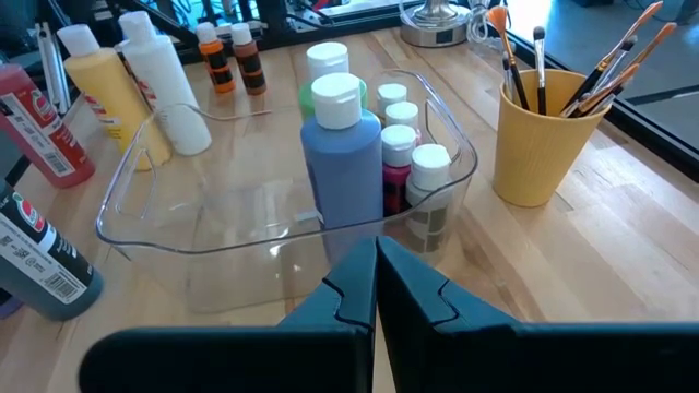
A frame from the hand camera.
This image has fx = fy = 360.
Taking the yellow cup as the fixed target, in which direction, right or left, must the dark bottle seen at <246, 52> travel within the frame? right
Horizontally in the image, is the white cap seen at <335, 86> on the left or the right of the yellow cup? left
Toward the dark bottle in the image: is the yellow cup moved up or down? up
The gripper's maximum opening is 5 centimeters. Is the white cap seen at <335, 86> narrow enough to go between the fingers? yes
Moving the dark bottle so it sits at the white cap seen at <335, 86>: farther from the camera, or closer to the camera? closer
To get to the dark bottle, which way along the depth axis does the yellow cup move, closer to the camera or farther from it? farther
